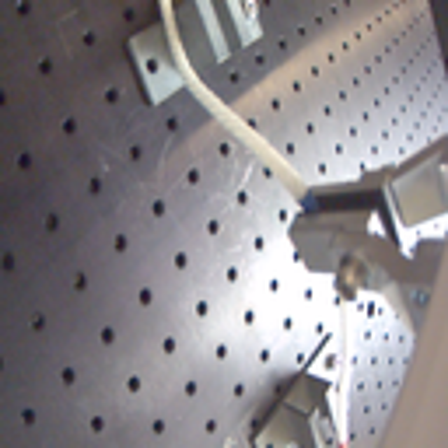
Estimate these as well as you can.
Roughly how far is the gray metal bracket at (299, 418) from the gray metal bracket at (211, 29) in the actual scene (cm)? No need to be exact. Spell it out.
eighteen centimetres

